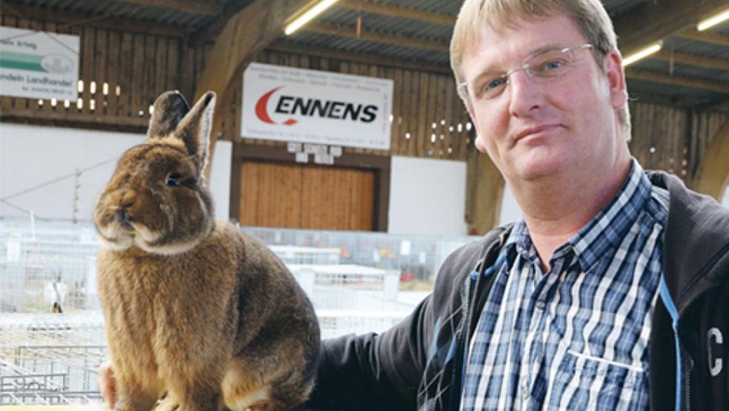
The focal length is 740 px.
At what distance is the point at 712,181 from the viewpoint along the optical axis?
11719 mm

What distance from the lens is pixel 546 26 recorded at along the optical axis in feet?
3.48

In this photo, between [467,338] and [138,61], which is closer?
[467,338]

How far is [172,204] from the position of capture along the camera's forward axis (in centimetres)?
77

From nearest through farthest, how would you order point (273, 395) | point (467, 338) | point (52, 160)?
point (273, 395) → point (467, 338) → point (52, 160)

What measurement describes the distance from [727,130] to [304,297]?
11892 millimetres

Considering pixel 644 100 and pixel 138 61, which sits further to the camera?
pixel 644 100

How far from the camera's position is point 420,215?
11461 mm

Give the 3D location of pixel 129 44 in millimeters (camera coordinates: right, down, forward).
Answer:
(-3055, -2083, 9633)

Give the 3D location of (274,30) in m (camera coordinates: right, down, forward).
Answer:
(-0.95, -1.85, 7.82)

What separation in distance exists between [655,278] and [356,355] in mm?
591

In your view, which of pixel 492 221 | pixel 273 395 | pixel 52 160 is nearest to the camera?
pixel 273 395

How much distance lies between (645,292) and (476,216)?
10.5 meters

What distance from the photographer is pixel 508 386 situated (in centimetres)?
113

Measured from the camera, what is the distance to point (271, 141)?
1054 cm

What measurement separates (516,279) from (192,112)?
64cm

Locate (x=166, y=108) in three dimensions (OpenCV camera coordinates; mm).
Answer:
(-227, -111, 848)

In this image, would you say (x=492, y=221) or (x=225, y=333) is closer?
(x=225, y=333)

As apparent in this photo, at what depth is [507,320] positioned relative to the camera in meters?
1.19

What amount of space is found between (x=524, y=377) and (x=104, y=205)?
2.18ft

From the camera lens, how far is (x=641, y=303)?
3.37 ft

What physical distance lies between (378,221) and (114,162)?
34.5 ft

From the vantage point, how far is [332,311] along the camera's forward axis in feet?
5.90
